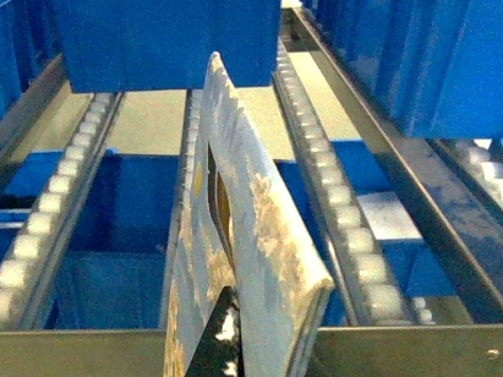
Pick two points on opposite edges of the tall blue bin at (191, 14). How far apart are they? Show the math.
True size ~ 32.1 cm
Endpoints: (55, 20), (279, 11)
Apparent size = sqrt((279 - 55)**2 + (20 - 11)**2) = 224 px
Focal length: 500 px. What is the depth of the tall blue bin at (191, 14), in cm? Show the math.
Depth = focal length * true size / apparent size = 500 * 32.1 / 224 = 71.7 cm
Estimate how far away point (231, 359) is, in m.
0.07
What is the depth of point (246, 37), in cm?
72.1
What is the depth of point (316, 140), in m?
0.66
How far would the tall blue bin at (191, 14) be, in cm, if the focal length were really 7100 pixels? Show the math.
Depth = focal length * true size / apparent size = 7100 * 32.1 / 224 = 1017.5 cm
